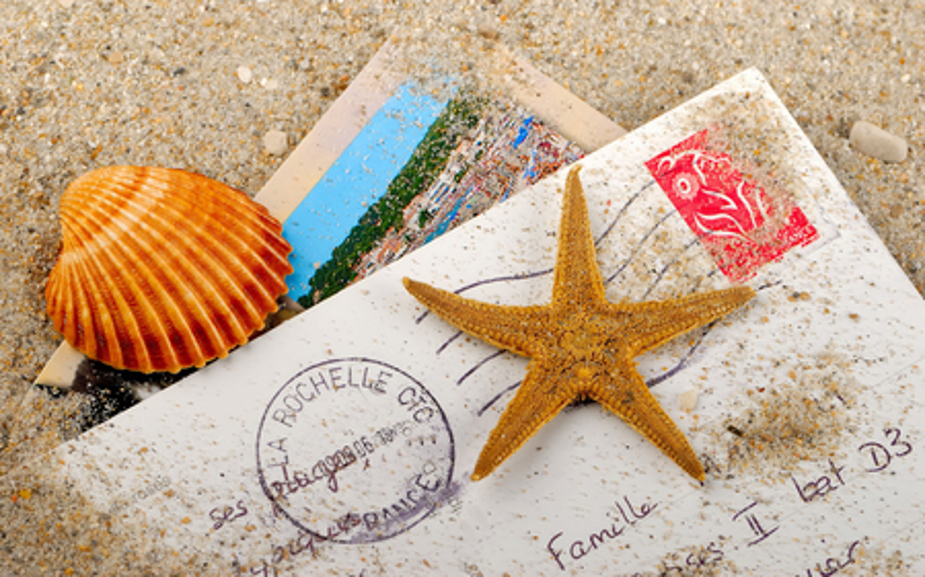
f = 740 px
Before I do anything, I need to know how wide the starfish at (x=580, y=343) is.
a: 10.5 centimeters b: 5.5 centimeters
b: 5.5 centimeters
Roughly how long would you say the red postage stamp at (x=728, y=208) is?
a: 5.8 centimeters b: 2.8 centimeters
b: 2.8 centimeters
